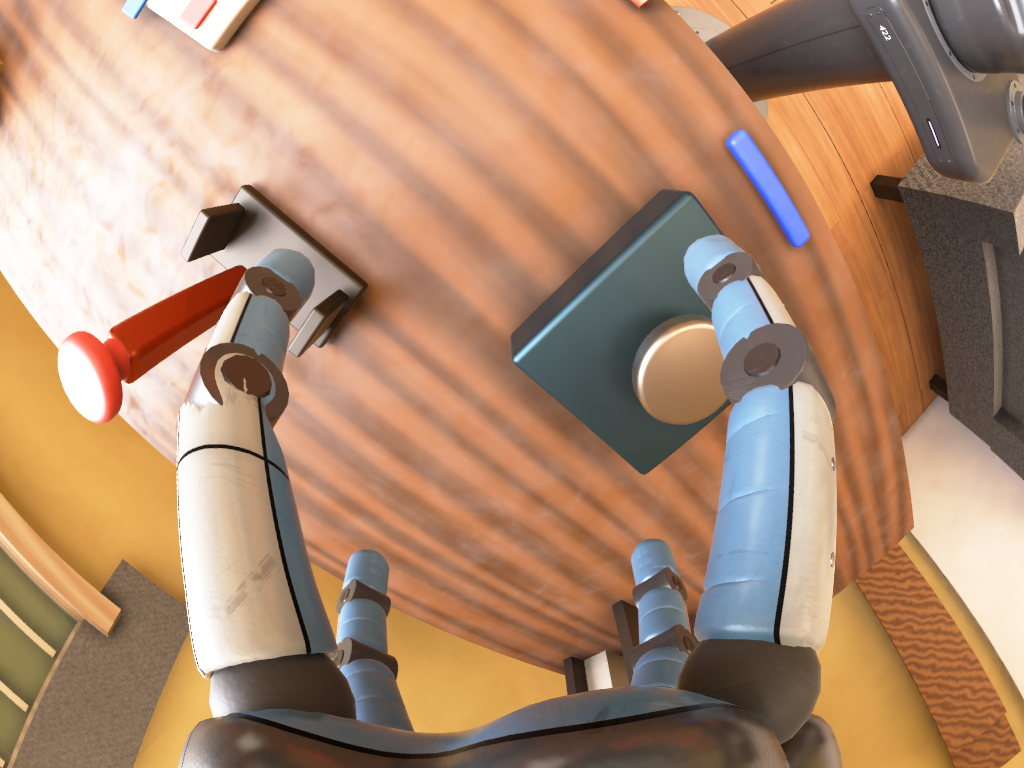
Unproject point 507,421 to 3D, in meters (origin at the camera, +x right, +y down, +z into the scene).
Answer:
(-0.003, 0.029, 0.323)

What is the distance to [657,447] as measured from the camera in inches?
11.20

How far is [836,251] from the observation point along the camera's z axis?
10.29 inches

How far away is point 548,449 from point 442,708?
1.125 metres

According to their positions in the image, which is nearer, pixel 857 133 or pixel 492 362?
pixel 492 362

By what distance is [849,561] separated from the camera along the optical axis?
1.543ft

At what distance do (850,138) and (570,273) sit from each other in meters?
1.438

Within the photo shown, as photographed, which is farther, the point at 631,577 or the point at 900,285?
the point at 900,285

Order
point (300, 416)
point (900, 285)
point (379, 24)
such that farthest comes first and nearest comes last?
point (900, 285), point (300, 416), point (379, 24)

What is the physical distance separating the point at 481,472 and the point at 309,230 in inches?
9.13

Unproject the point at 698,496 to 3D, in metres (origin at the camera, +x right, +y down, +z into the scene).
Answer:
(0.181, 0.109, 0.370)

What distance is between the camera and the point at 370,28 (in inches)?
7.44

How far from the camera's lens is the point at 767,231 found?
0.842 ft

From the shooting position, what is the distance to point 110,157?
0.652ft

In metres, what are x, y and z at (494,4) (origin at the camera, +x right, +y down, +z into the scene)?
(-0.011, -0.237, 0.186)

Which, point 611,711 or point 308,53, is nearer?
point 611,711

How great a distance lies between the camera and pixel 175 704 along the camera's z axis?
0.481 m

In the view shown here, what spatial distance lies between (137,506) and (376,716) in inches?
44.25

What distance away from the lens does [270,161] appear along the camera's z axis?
0.738ft

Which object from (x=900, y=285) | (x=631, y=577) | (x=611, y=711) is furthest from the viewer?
(x=900, y=285)

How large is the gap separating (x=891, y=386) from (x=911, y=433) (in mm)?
423

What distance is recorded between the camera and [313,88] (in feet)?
0.672

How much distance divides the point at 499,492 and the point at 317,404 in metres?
0.171
